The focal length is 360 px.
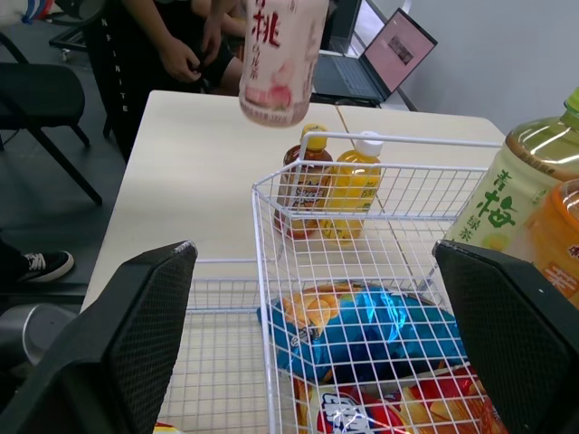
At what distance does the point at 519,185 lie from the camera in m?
0.223

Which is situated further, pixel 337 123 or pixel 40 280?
pixel 40 280

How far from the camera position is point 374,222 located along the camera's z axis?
0.535m

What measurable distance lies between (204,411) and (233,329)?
87mm

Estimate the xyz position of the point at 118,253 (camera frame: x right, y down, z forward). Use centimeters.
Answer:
(-20.8, 4.0, 43.2)

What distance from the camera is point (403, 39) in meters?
1.276

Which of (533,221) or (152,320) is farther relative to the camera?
(533,221)

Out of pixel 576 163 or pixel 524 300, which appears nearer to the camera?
pixel 524 300

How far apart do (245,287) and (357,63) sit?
4.170ft

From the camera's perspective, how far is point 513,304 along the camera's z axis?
7.0cm

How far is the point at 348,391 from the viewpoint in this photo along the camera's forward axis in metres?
0.280

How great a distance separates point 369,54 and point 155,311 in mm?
1539

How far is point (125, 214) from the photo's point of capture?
476 mm

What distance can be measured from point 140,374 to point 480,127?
0.952 m

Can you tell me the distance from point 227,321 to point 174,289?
32.9 cm

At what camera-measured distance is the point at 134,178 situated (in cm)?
52.9

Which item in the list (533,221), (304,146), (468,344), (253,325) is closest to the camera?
(468,344)

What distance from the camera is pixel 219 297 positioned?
1.349 feet

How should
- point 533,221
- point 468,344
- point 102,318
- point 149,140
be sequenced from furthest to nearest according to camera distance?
point 149,140 > point 533,221 > point 468,344 > point 102,318

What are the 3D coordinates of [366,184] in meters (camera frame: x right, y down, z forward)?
(0.093, -0.043, 0.424)

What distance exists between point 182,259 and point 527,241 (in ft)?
0.650

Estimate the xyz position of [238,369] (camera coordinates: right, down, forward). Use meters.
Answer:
(-0.052, 0.152, 0.361)

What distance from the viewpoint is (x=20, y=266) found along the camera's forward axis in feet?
3.605
